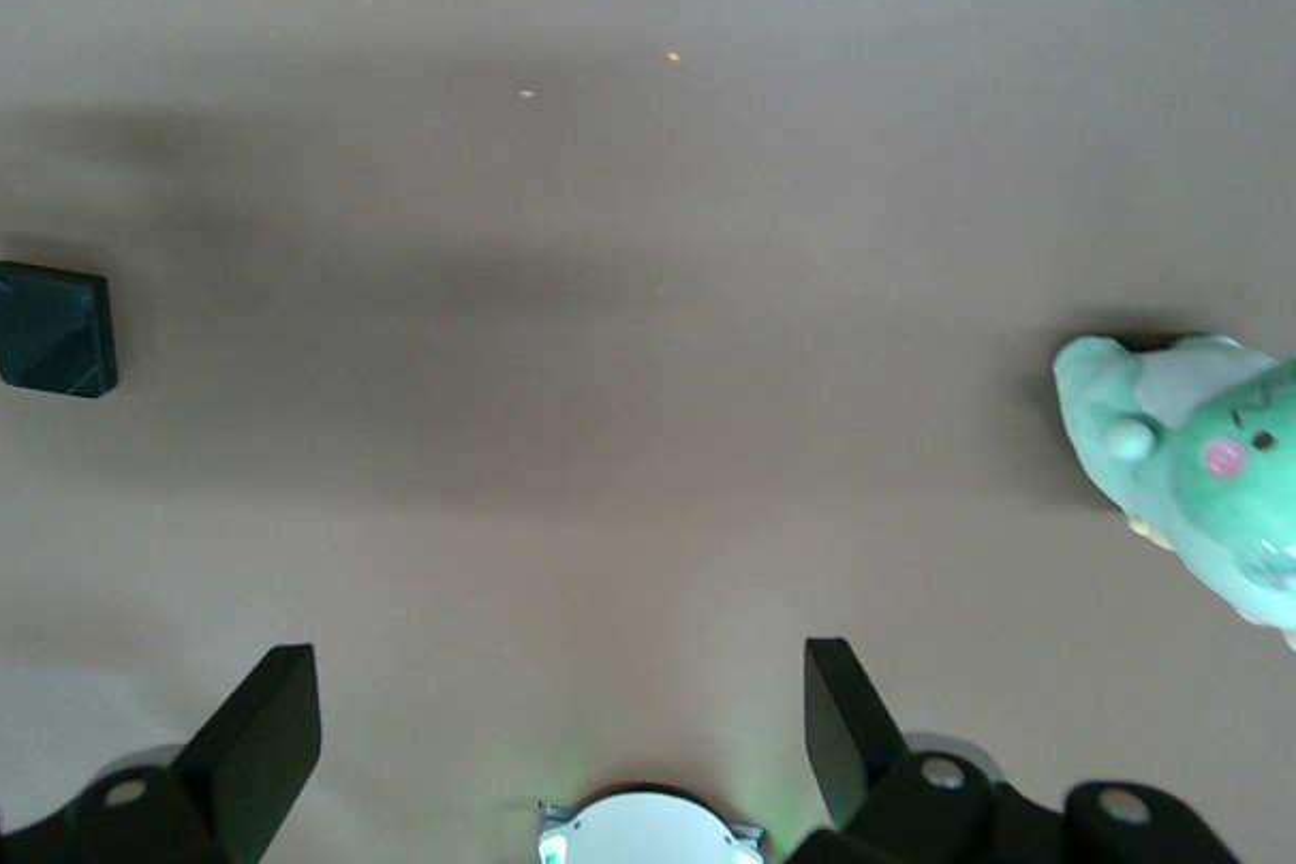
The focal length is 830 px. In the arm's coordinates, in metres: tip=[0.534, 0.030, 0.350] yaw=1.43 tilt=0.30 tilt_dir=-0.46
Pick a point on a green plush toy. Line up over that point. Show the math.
Green plush toy: at (1205, 471)
Going straight down, the gripper lands at: (649, 221)
Error right in the picture ≈ 0.259 m
Error up in the picture ≈ -0.077 m
Picture right, in the arm's axes = (cos(yaw), sin(yaw)) = (cos(1.43), sin(1.43)) = (0.140, 0.990)
Picture up, in the arm's axes = (-sin(yaw), cos(yaw)) = (-0.990, 0.140)
Move = error right × picture right + error up × picture up = 0.259 × (0.140, 0.990) + (-0.077) × (-0.990, 0.140) = (0.112, 0.246) m
Goal = tip + move = (0.534, 0.030) + (0.112, 0.246) = (0.646, 0.276) m
Length of the move = √(0.112² + 0.246²) = 0.270 m
Already lined up (within 0.02 m)? 0.270 ≥ 0.02, so no
